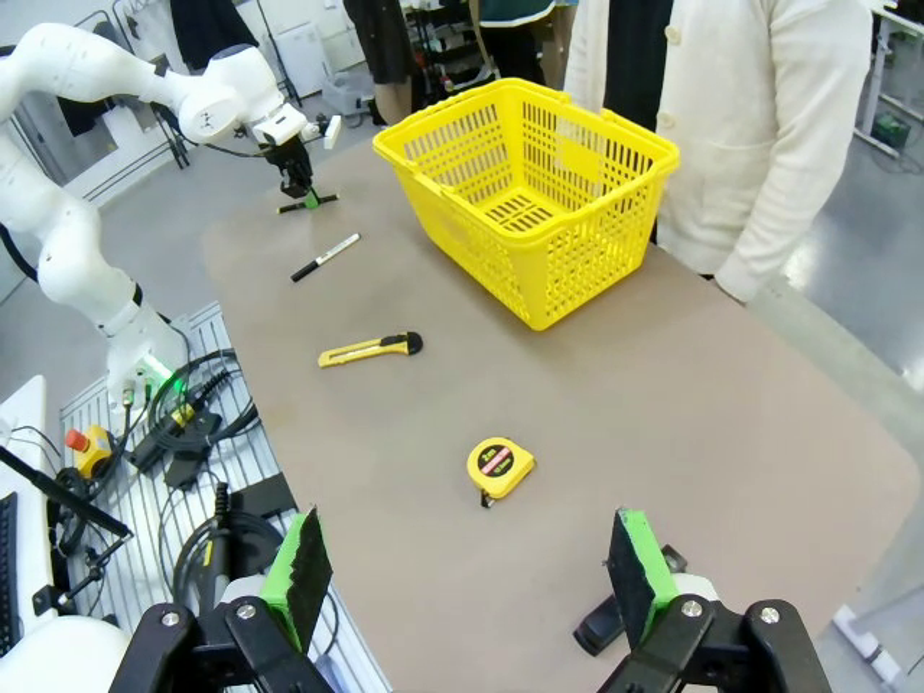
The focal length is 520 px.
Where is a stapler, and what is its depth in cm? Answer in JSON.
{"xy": [605, 630], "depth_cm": 41.2}
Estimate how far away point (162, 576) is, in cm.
68.9
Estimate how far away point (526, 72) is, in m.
2.082
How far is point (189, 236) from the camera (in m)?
2.753
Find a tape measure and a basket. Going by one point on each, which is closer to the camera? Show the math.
Tape measure: pixel (498, 465), depth ≈ 53.2 cm
Basket: pixel (578, 276), depth ≈ 59.7 cm
Compare the depths: 53.2 < 59.7
Closer: tape measure
